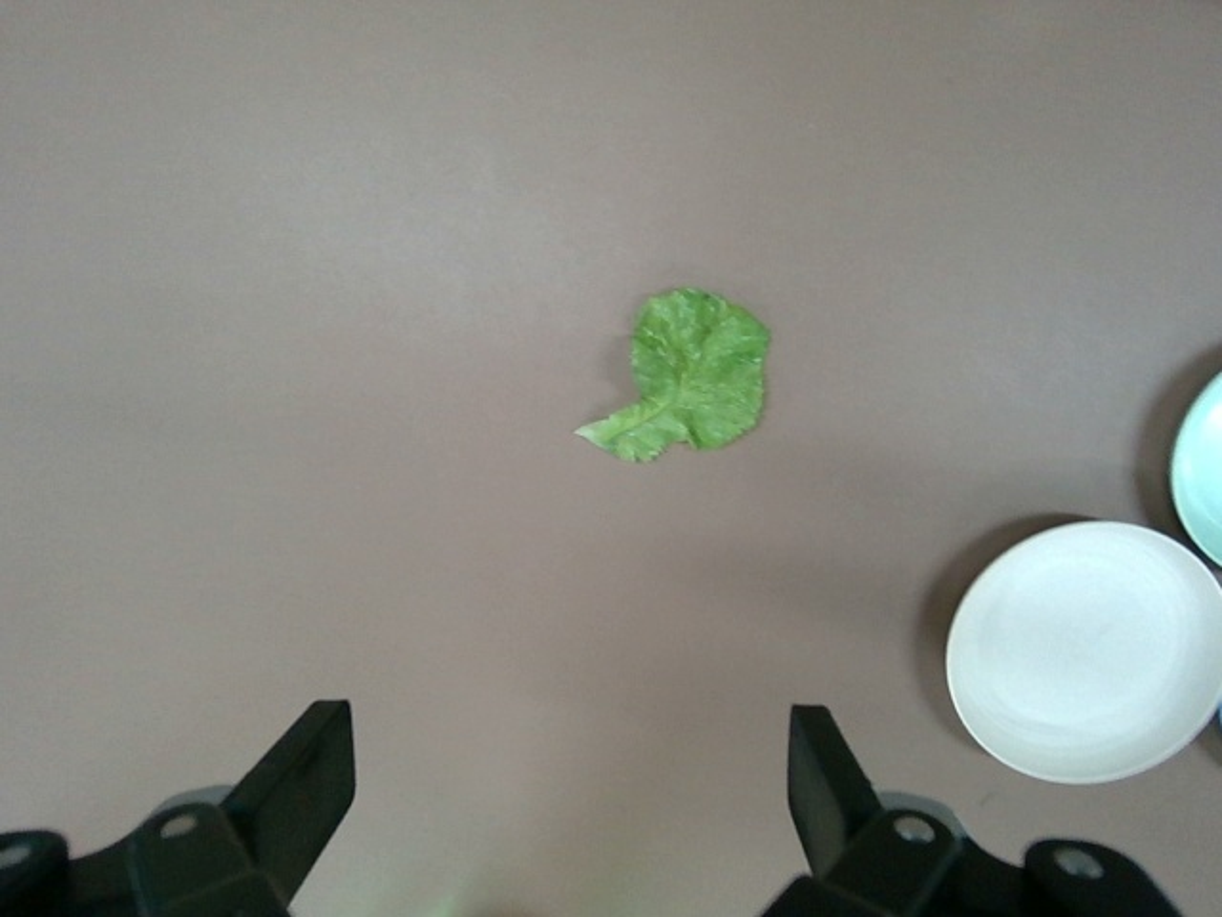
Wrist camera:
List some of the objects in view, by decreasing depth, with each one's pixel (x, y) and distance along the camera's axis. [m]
1. white plate: [1089, 652], 0.618 m
2. green lettuce leaf: [697, 356], 0.596 m

